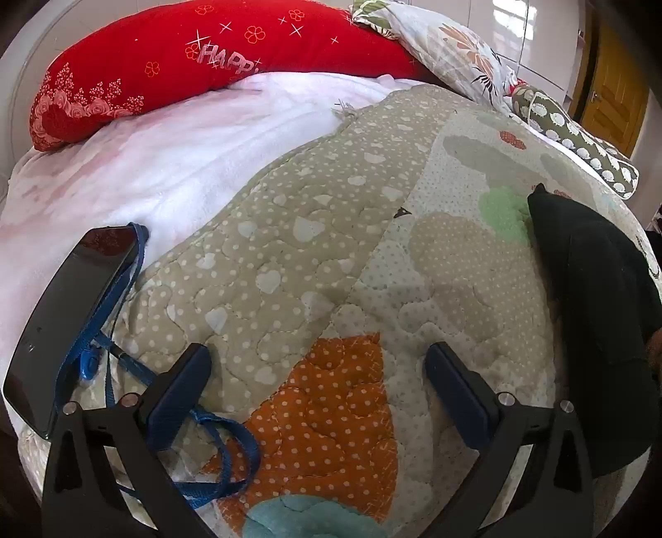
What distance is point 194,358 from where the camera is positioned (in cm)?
8.6

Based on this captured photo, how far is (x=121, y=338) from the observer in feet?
0.321

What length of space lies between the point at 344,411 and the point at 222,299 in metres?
0.075

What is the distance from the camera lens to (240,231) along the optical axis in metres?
0.141

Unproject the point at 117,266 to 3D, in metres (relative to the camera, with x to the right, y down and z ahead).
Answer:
(-0.127, -0.003, 0.125)

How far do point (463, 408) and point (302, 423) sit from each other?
0.193 feet

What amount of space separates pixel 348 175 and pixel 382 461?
0.171 m

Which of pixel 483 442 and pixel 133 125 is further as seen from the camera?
pixel 133 125

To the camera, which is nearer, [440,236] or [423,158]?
[440,236]

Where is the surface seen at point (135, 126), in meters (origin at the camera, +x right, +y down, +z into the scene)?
(-0.329, -0.259, 0.315)

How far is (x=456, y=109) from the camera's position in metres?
0.287

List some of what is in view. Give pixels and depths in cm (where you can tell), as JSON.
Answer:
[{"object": "blue lanyard", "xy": [232, 451], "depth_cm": 7.3}, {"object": "quilted bedspread", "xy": [315, 257], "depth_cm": 13.0}, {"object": "dark phone", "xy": [70, 323]}, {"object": "red pillow", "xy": [186, 62]}]

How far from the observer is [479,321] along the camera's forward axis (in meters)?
0.109

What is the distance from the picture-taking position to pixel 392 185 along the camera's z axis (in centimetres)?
16.9

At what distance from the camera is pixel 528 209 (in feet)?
0.549

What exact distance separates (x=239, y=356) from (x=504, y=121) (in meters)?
0.520

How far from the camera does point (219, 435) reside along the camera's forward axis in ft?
0.252

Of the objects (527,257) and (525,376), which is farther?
(527,257)
